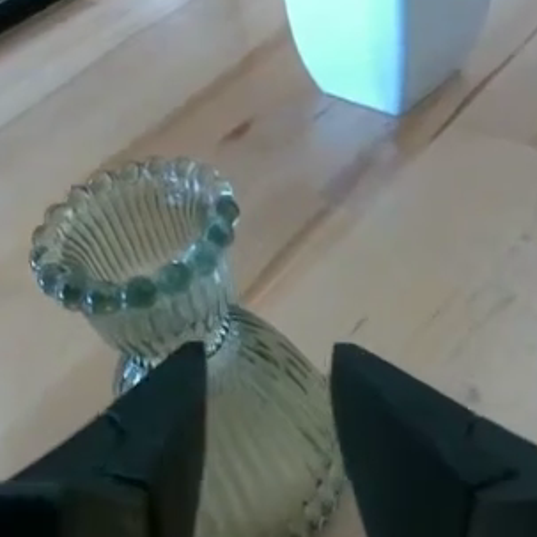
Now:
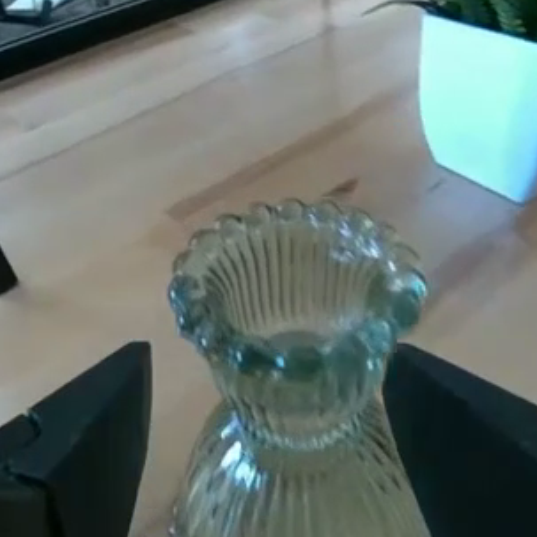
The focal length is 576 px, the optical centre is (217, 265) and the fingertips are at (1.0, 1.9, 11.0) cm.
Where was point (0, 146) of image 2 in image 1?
out of view
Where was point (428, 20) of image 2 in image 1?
out of view
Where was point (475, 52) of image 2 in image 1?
out of view
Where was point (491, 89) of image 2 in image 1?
[348, 16]
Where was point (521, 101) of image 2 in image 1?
[373, 23]
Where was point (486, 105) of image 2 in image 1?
[348, 31]
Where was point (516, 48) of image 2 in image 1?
out of view
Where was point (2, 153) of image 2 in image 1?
out of view
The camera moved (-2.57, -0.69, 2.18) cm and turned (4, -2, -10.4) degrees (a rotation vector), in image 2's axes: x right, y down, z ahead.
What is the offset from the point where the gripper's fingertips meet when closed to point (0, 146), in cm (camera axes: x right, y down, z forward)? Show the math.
In image 1: out of view, so can't triangulate
Estimated depth ≈ 31.6 cm
Right of the camera = (x − centre x) × depth ÷ focal length = (0 − 217) × 31.6 ÷ 576 = -11.9 cm
Down from the camera = (y − centre y) × depth ÷ focal length = (146 − 265) × 31.6 ÷ 576 = -6.5 cm
Offset = (right, down, depth) − fingertips = (-11.9, -6.5, 31.6) − (1.0, 1.9, 11.0) = (-12.9, -8.4, 20.6) cm
Between the fingers? no
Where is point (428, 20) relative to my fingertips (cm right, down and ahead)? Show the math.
In image 1: out of view, so can't triangulate
Estimated depth ≈ 21.9 cm
Right of the camera = (x − centre x) × depth ÷ focal length = (428 − 217) × 21.9 ÷ 576 = 8.0 cm
Down from the camera = (y − centre y) × depth ÷ focal length = (20 − 265) × 21.9 ÷ 576 = -9.3 cm
Offset = (right, down, depth) − fingertips = (8.0, -9.3, 21.9) − (1.0, 1.9, 11.0) = (7.0, -11.2, 10.9) cm
Between the fingers? no
